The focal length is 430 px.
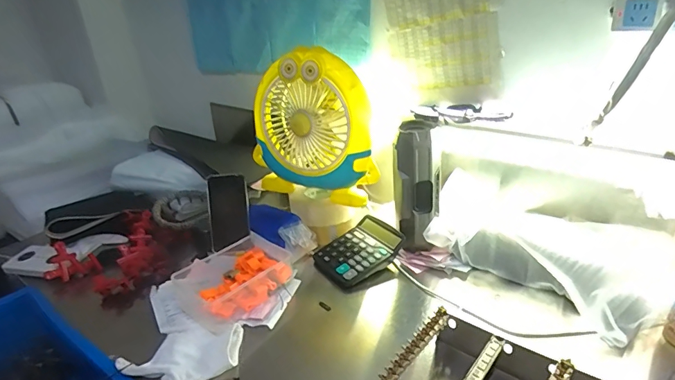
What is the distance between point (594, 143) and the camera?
0.675 meters

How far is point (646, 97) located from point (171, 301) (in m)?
0.786

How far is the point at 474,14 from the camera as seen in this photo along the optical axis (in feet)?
2.381

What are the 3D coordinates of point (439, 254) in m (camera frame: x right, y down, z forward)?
(0.184, 0.116, 0.785)

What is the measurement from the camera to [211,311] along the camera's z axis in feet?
2.161

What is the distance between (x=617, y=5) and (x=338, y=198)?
51.2 centimetres

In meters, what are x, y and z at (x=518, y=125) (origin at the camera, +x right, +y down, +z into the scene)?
(0.306, -0.110, 0.732)

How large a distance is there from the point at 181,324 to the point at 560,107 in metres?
0.677

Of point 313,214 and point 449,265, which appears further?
point 313,214

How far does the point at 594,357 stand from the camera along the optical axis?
25.70 inches

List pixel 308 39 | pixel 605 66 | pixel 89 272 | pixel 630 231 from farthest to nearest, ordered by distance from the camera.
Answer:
pixel 308 39, pixel 89 272, pixel 630 231, pixel 605 66

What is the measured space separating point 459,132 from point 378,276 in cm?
30.5

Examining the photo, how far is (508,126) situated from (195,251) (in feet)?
2.000

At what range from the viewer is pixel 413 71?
2.787ft

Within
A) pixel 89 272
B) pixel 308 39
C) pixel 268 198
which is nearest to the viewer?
pixel 89 272

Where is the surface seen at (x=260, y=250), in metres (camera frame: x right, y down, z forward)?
(-0.143, 0.113, 0.807)

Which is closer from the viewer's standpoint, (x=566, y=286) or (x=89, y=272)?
(x=566, y=286)

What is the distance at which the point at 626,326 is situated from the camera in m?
0.596

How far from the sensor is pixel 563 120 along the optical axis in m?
0.687

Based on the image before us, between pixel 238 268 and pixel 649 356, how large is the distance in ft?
2.119

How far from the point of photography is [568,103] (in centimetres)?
67.1

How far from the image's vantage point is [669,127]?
61.8 cm

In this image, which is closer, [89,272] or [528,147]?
[528,147]
